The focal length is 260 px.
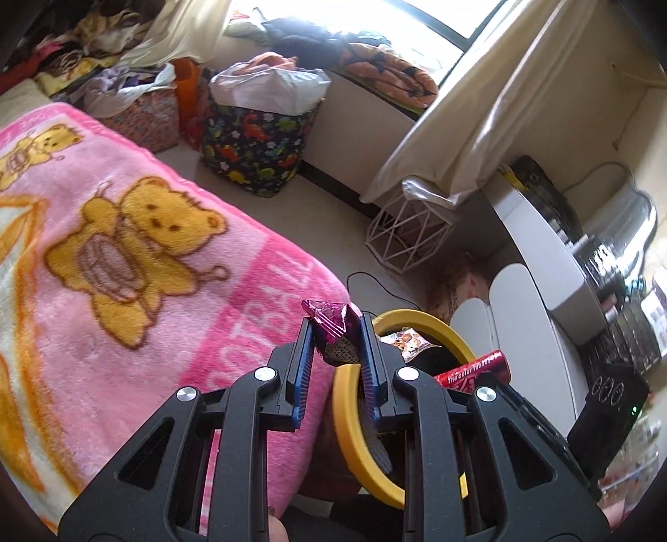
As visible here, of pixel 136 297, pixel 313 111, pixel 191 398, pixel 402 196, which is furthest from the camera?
pixel 402 196

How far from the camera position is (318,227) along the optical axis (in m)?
1.247

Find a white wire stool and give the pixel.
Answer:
(404, 237)

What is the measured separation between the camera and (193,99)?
1.076 m

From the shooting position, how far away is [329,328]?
11.3cm

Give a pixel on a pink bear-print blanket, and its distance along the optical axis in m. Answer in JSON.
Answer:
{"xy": [124, 271], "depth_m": 0.197}

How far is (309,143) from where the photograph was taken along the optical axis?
1.308 m

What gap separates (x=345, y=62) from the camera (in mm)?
1006

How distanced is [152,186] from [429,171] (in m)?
1.172

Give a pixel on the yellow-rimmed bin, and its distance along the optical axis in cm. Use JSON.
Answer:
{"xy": [348, 425], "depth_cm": 19.4}

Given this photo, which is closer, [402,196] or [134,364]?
[134,364]

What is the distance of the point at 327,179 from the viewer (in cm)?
143.9

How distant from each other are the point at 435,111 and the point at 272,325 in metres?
1.116

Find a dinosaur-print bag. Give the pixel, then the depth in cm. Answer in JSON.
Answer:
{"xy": [254, 141], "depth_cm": 93.1}

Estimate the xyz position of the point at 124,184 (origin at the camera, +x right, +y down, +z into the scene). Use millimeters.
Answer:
(-271, -105, 237)

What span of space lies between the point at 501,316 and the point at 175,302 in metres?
0.793

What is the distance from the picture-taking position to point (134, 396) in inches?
5.51

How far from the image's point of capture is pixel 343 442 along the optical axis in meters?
0.189

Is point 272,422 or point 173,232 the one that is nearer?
point 272,422

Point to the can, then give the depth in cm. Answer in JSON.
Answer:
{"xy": [475, 368], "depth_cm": 17.5}

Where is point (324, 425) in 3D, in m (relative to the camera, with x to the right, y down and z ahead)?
(-0.010, 0.177, 0.245)

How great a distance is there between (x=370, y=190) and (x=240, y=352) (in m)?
1.175
